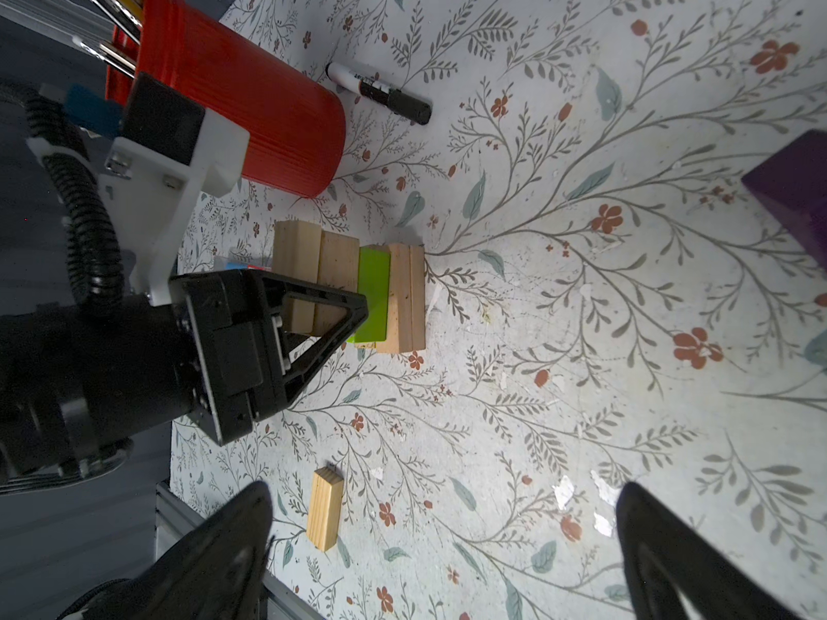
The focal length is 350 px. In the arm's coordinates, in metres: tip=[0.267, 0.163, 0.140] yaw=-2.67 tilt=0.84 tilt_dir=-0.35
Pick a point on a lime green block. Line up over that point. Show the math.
Lime green block: at (372, 292)
Going straight down, the gripper lands at: (580, 416)
Gap right in the picture ≈ -0.122 m
Gap up in the picture ≈ 0.072 m
Picture right, in the arm's axes = (cos(yaw), sin(yaw)) = (cos(-2.67), sin(-2.67)) = (-0.891, -0.454)
Picture up, in the arm's axes = (-sin(yaw), cos(yaw)) = (0.454, -0.891)
Move = gap right × picture right + gap up × picture up = -0.122 × (-0.891, -0.454) + 0.072 × (0.454, -0.891) = (0.141, -0.009) m
Goal = tip + move = (0.267, 0.163) + (0.141, -0.009) = (0.408, 0.154) m
Length of the move = √(0.141² + (-0.009)²) = 0.141 m
Lined up before moving (within 0.02 m)? 0.141 ≥ 0.02, so no
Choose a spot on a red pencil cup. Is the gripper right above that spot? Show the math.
Red pencil cup: at (266, 118)
Going straight down, the gripper lands at: (580, 416)
Gap right in the picture ≈ -0.215 m
Gap up in the picture ≈ 0.212 m
Picture right, in the arm's axes = (cos(yaw), sin(yaw)) = (cos(-2.67), sin(-2.67)) = (-0.891, -0.454)
Picture up, in the arm's axes = (-sin(yaw), cos(yaw)) = (0.454, -0.891)
Move = gap right × picture right + gap up × picture up = -0.215 × (-0.891, -0.454) + 0.212 × (0.454, -0.891) = (0.288, -0.091) m
Goal = tip + move = (0.267, 0.163) + (0.288, -0.091) = (0.555, 0.072) m
Length of the move = √(0.288² + (-0.091)²) = 0.302 m
Lined up (within 0.02 m)? 0.302 ≥ 0.02, so no
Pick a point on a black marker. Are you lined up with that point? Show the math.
Black marker: at (380, 93)
Going straight down, the gripper lands at: (580, 416)
Gap right in the picture ≈ -0.143 m
Gap up in the picture ≈ 0.232 m
Picture right, in the arm's axes = (cos(yaw), sin(yaw)) = (cos(-2.67), sin(-2.67)) = (-0.891, -0.454)
Picture up, in the arm's axes = (-sin(yaw), cos(yaw)) = (0.454, -0.891)
Move = gap right × picture right + gap up × picture up = -0.143 × (-0.891, -0.454) + 0.232 × (0.454, -0.891) = (0.233, -0.142) m
Goal = tip + move = (0.267, 0.163) + (0.233, -0.142) = (0.500, 0.021) m
Length of the move = √(0.233² + (-0.142)²) = 0.273 m
Lined up (within 0.02 m)? 0.273 ≥ 0.02, so no
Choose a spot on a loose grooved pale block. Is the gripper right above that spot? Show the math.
Loose grooved pale block: at (324, 508)
Going straight down, the gripper lands at: (580, 416)
Gap right in the picture ≈ -0.224 m
Gap up in the picture ≈ -0.098 m
Picture right, in the arm's axes = (cos(yaw), sin(yaw)) = (cos(-2.67), sin(-2.67)) = (-0.891, -0.454)
Picture up, in the arm's axes = (-sin(yaw), cos(yaw)) = (0.454, -0.891)
Move = gap right × picture right + gap up × picture up = -0.224 × (-0.891, -0.454) + (-0.098) × (0.454, -0.891) = (0.155, 0.189) m
Goal = tip + move = (0.267, 0.163) + (0.155, 0.189) = (0.422, 0.352) m
Length of the move = √(0.155² + 0.189²) = 0.244 m
Lined up (within 0.02 m)? 0.244 ≥ 0.02, so no
